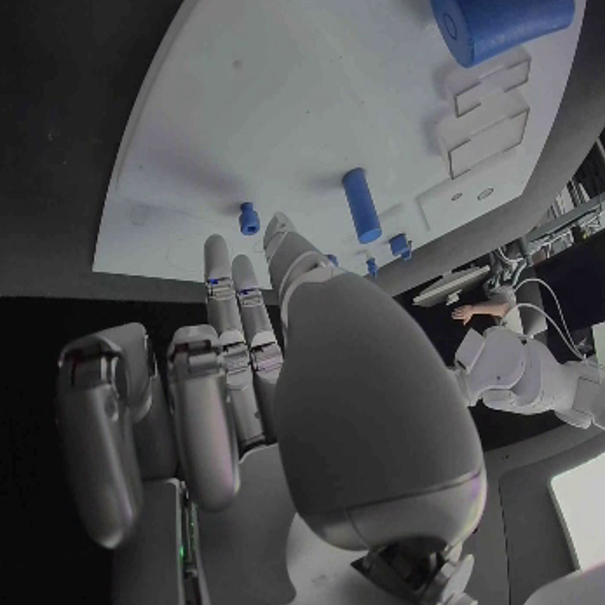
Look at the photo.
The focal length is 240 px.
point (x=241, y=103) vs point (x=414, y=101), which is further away point (x=414, y=101)
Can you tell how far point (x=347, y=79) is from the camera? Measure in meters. 0.093
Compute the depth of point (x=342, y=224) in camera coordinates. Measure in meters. 0.221
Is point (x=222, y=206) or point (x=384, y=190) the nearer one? point (x=222, y=206)
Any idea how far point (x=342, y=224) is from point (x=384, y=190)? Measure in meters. 0.049
